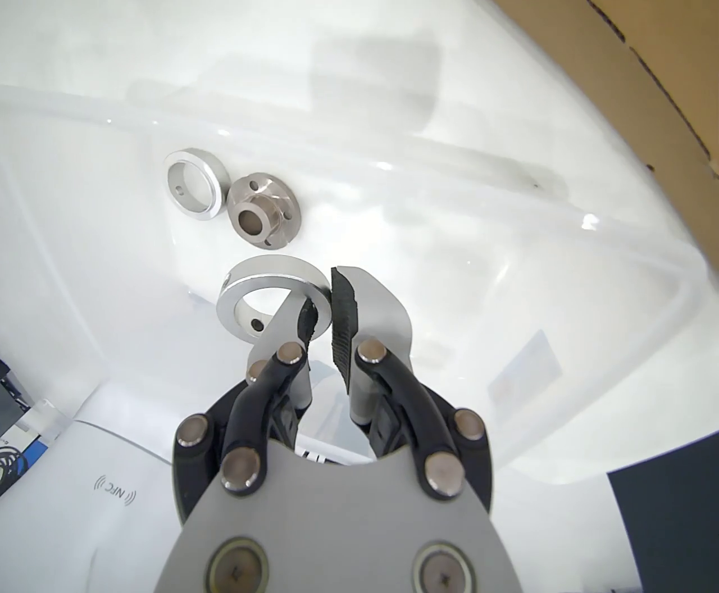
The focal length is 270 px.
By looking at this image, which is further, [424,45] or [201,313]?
[201,313]

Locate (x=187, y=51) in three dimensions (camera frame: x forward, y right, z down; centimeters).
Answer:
(15.4, -9.4, -14.2)

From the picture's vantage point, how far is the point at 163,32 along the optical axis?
150 mm

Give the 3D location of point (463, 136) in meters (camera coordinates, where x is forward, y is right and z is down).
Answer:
(0.145, 0.066, -0.083)

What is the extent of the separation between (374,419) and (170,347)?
0.316 metres

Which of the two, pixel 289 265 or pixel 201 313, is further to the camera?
pixel 201 313

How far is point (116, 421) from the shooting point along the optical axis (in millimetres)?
264

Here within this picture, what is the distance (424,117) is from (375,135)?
0.029 metres

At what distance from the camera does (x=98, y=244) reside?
0.903 feet

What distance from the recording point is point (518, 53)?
117 mm

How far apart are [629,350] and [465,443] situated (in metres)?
0.225

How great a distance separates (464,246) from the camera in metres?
0.181

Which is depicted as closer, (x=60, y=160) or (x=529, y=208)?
(x=529, y=208)

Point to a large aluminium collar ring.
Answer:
(263, 268)

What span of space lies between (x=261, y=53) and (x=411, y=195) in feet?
0.387

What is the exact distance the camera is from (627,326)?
17.9 centimetres

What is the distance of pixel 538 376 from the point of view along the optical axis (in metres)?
0.228

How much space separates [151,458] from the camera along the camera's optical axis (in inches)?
10.09
